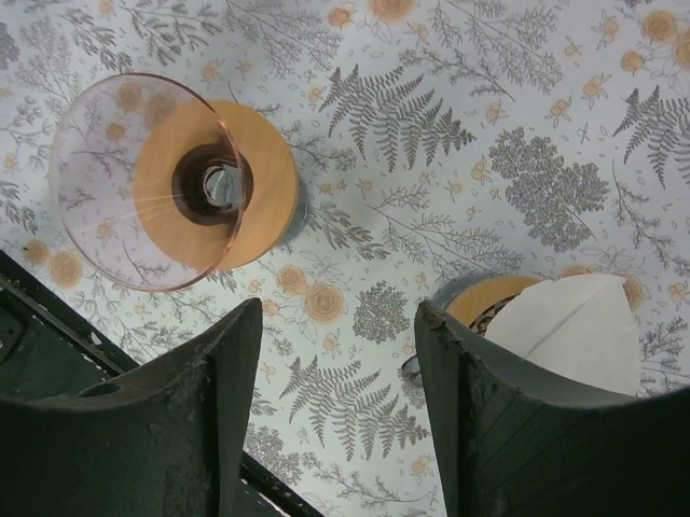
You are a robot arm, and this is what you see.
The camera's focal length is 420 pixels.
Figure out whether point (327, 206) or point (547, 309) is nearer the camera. point (547, 309)
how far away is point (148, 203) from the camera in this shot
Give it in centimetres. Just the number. 30
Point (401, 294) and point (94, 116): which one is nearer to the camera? point (94, 116)
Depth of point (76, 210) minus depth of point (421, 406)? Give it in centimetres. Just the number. -18
